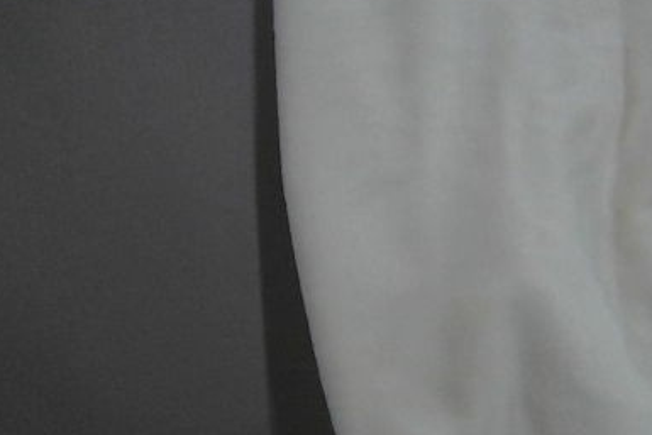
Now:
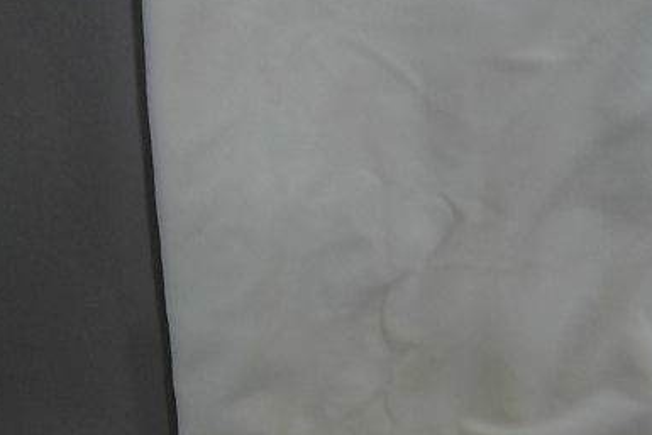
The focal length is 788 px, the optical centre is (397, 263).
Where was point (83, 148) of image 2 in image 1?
[185, 231]
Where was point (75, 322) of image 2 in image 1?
out of view
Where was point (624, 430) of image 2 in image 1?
out of view
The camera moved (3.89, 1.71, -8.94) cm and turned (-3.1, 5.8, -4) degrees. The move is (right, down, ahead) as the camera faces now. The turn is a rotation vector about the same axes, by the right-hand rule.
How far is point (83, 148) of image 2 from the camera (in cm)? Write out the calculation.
Same point in image 1: (185, 231)
Lens distortion: small
Without the rotation = (185, 231) rotated by (3.1, -5.8, 4) degrees = (100, 168)
Shift in y = 168 − 148 = 20 px
Pixels from centre = 168 − 263 = -95 px
Depth = (focal length × move down − pixels from centre × move ahead) / shift = (788 × 1.71 − (-95) × (-8.94)) / 20 = (1347.48 − 849.3) / 20 = 498.18 / 20 = 24.9 cm
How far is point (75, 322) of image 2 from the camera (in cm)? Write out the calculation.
Same point in image 1: out of view, so can't triangulate
Depth ≈ 24.6 cm
